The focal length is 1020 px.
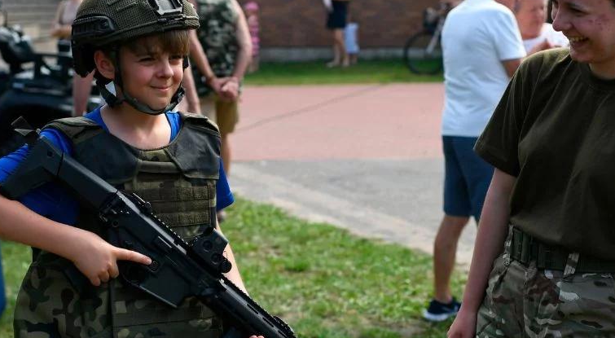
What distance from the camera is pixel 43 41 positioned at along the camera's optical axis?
63.6 ft

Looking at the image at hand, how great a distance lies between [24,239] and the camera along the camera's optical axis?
2299mm

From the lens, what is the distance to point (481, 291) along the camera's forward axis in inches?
102

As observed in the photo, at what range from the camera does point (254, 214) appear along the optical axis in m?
7.73

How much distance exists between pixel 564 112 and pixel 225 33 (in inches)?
211

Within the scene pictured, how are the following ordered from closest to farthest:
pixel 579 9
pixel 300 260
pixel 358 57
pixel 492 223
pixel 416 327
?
pixel 579 9 → pixel 492 223 → pixel 416 327 → pixel 300 260 → pixel 358 57

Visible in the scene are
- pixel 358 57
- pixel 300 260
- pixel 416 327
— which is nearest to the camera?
pixel 416 327

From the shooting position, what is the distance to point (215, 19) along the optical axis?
296 inches

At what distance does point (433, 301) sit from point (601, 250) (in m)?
3.22

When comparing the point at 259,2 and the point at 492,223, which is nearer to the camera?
the point at 492,223

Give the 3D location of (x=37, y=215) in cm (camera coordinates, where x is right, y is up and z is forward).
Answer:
(-61, -10, 233)

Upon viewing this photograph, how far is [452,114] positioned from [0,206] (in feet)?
10.9

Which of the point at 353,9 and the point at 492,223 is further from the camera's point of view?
the point at 353,9

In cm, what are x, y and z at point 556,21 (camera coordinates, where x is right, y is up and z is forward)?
(55, 33, 225)

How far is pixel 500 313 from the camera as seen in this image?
248 cm

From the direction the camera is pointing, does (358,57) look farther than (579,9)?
Yes

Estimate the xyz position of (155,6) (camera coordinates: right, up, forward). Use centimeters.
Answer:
(-35, 37, 238)

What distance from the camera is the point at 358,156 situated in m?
10.6

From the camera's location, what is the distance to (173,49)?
7.95 feet

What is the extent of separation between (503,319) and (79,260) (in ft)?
3.32

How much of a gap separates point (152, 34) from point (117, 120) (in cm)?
24

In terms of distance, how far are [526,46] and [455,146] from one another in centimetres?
86

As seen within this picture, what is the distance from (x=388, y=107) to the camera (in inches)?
570
